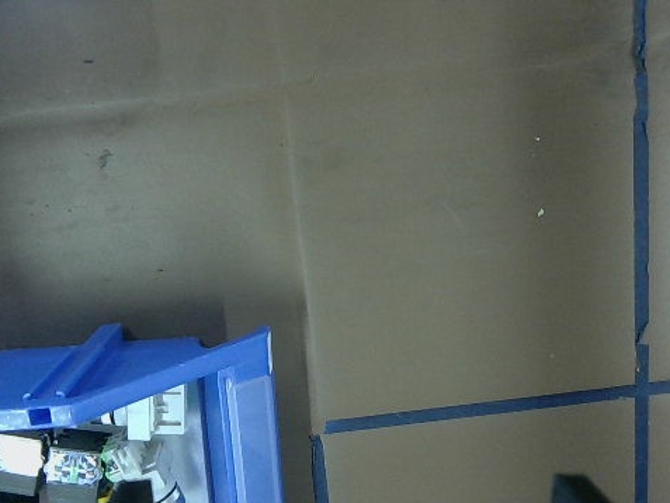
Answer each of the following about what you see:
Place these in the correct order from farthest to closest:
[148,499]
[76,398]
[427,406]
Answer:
[427,406] → [76,398] → [148,499]

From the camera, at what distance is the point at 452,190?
1.453 ft

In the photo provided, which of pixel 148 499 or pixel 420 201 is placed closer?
pixel 148 499

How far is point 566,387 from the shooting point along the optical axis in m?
0.479

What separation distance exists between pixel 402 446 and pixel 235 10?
0.324 m

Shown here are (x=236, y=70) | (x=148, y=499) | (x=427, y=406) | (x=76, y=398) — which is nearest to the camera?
(x=148, y=499)

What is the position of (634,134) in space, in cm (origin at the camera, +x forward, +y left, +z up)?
(44.4, -19.9, 7.8)

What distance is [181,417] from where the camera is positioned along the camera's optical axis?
0.429 m

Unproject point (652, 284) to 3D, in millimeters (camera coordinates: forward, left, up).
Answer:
(467, -223, -23)

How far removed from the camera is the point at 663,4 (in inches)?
16.86

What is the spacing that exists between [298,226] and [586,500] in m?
0.323

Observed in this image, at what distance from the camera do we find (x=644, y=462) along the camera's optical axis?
496 mm

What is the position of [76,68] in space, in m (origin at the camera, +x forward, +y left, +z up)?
(0.409, 0.165, 0.117)

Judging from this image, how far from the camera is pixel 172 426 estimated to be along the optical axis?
428 millimetres

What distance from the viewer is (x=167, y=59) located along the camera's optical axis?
41.2cm

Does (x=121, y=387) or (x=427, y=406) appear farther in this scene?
(x=427, y=406)

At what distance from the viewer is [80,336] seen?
0.445m

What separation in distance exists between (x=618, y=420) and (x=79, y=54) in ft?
1.493

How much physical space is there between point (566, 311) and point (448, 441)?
0.127 meters

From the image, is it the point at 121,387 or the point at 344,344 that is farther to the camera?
the point at 344,344

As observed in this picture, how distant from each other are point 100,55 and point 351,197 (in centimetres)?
18.6

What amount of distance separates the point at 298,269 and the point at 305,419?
0.368 ft

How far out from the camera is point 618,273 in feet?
1.520
